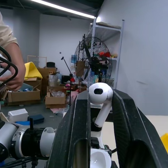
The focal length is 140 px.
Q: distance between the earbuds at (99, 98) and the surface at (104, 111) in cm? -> 1.5 centimeters.
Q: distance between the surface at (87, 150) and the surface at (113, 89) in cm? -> 5.3 centimeters.
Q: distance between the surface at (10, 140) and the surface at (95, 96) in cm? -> 26.1 centimeters.
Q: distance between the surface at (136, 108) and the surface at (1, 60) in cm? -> 26.8 centimeters.
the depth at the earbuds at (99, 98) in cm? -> 9.8 centimeters.
